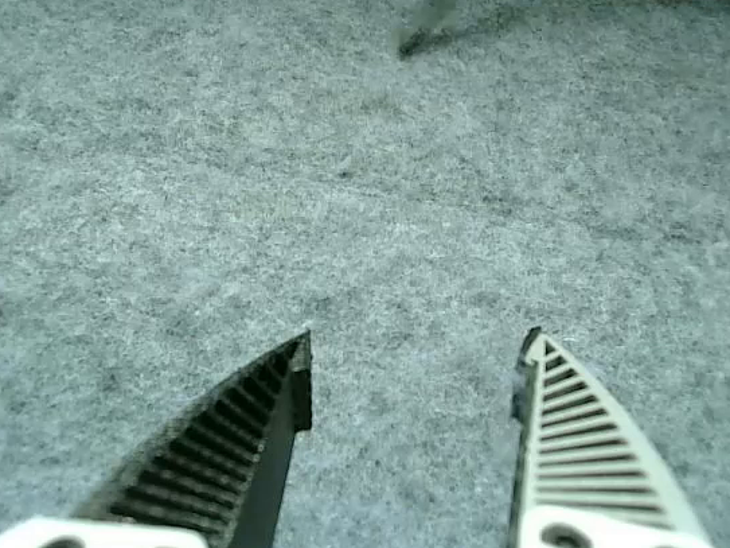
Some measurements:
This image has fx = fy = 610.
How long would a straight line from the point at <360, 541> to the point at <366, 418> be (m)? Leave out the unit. 0.030
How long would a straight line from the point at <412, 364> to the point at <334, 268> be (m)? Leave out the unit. 0.037
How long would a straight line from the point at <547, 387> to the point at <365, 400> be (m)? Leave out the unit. 0.068
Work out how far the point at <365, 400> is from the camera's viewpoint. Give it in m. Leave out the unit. 0.168
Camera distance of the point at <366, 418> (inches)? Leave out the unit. 6.5
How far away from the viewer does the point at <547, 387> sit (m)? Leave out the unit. 0.110
